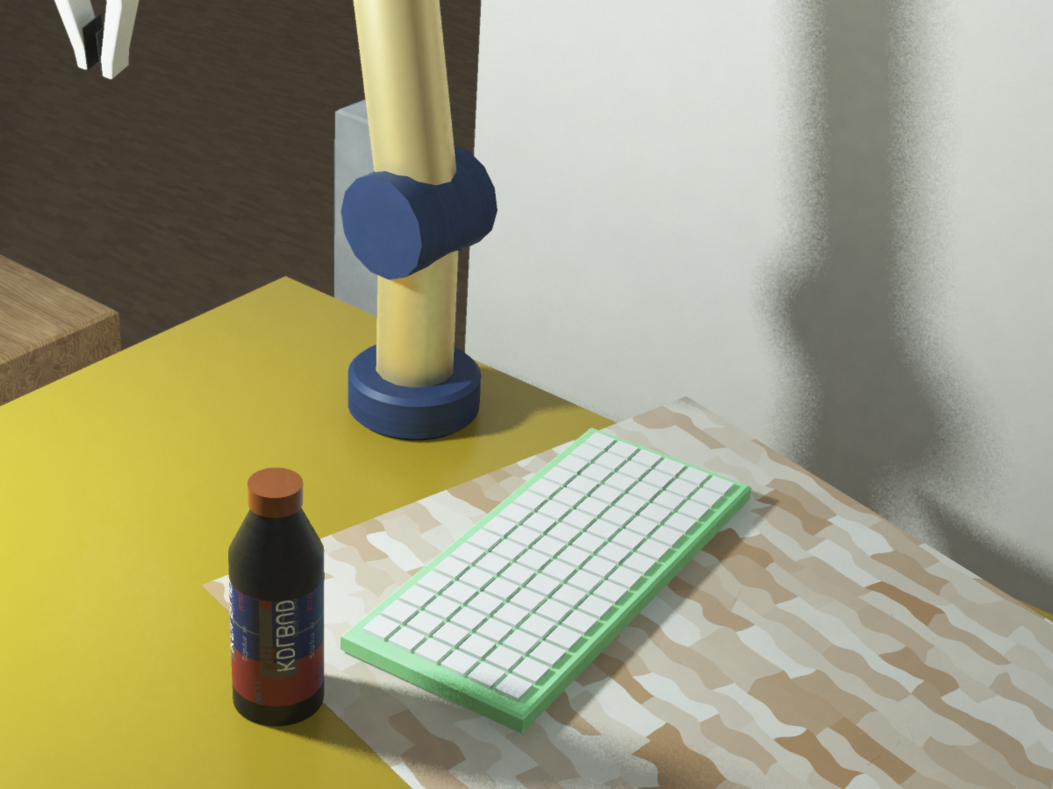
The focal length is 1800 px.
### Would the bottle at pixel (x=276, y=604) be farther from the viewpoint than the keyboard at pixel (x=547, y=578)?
no

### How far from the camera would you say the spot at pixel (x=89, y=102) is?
427.6 cm

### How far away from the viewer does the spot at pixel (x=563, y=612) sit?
111.0 cm

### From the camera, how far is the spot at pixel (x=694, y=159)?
153.7 cm

